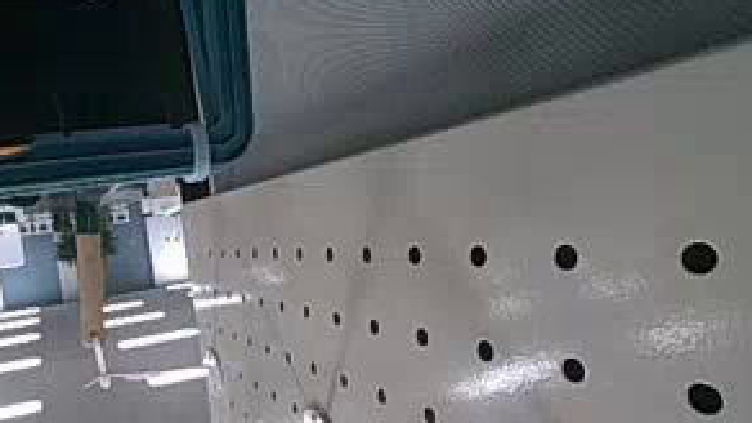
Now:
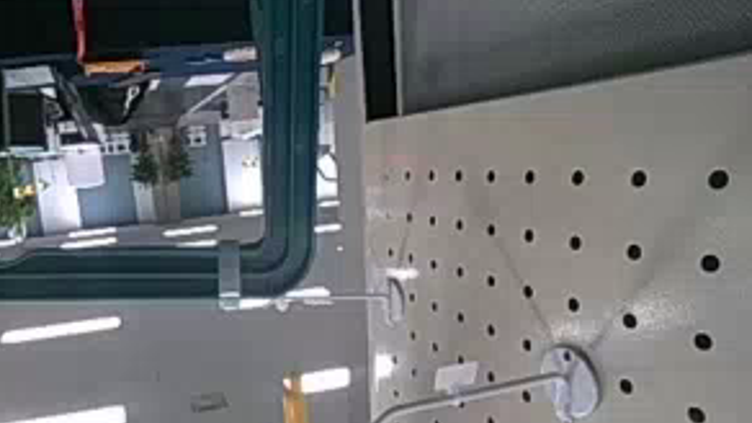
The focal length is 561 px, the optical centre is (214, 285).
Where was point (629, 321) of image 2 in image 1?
[343, 381]
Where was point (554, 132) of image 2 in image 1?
[282, 214]
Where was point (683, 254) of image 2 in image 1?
[361, 319]
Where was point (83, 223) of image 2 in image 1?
[5, 304]
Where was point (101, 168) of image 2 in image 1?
[21, 249]
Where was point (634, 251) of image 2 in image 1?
[336, 318]
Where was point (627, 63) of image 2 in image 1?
[332, 154]
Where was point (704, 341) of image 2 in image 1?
[382, 396]
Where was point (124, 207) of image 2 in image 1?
[48, 286]
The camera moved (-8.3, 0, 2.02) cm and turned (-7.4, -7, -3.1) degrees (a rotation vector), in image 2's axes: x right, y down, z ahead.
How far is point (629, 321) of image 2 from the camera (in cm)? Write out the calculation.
Match in image 1: (343, 381)
Lens distortion: small
Without the rotation = (343, 381) rotated by (7.4, 7, 3.1) degrees = (412, 319)
Shift in x = 412 − 629 = -217 px
Pixels from centre = 412 − 214 = 198 px
Depth = (focal length × move right − pixels from centre × move ahead) / shift = (561 × (-8.3) − 198 × 2.02) / (-217) = (-4656.3 − 399.96) / (-217) = -5056.26 / (-217) = 23.3 cm
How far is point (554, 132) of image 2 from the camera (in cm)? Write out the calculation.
Match in image 1: (282, 214)
Lens distortion: small
Without the rotation = (282, 214) rotated by (7.4, 7, 3.1) degrees = (362, 142)
Shift in x = 362 − 554 = -192 px
Pixels from centre = 362 − 214 = 148 px
Depth = (focal length × move right − pixels from centre × move ahead) / shift = (561 × (-8.3) − 148 × 2.02) / (-192) = (-4656.3 − 298.96) / (-192) = -4955.26 / (-192) = 25.8 cm
